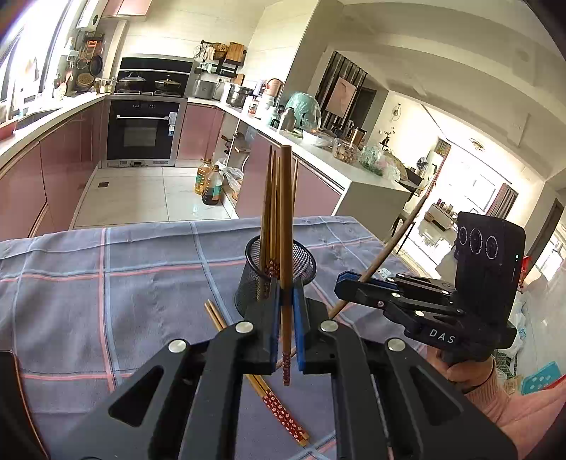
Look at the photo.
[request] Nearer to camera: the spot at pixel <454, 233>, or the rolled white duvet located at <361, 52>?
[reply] no rolled white duvet in view
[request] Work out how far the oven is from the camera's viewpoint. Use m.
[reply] 1.70
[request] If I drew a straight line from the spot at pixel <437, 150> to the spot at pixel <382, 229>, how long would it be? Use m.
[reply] 6.58
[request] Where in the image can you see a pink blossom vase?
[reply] pink blossom vase not visible
